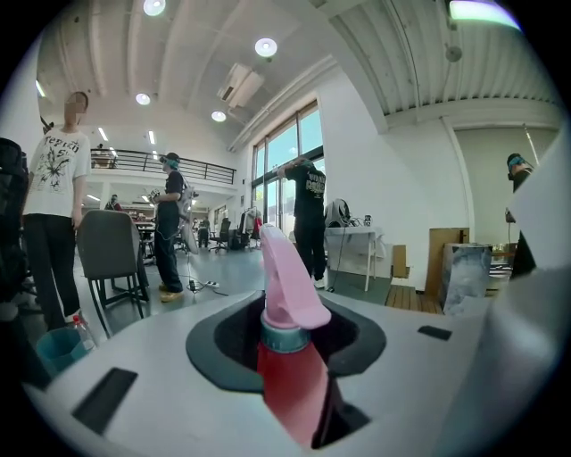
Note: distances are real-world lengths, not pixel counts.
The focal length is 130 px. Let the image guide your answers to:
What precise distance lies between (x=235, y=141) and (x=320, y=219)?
567.9cm

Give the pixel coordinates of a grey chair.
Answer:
(107, 251)

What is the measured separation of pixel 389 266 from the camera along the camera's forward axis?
5.412 ft

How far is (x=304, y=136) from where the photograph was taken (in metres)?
3.428

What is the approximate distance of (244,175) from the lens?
5308 mm

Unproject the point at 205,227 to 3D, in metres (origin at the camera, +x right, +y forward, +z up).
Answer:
(-3.153, 4.959, -0.025)

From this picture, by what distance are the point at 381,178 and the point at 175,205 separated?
2.849 m

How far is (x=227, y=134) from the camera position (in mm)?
5250

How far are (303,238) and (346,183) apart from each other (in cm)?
157.7

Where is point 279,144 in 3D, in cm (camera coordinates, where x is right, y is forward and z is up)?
(-15.2, 422.8, 286.0)

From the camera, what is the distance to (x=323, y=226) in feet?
4.892

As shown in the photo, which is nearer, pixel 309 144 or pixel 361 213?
pixel 361 213

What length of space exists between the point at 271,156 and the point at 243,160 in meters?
1.647

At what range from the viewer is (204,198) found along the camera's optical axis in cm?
561.9

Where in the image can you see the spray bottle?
(290, 375)

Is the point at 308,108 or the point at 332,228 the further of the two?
the point at 308,108

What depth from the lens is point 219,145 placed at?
5169 mm

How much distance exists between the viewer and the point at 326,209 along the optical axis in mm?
1788

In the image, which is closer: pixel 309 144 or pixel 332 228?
pixel 332 228
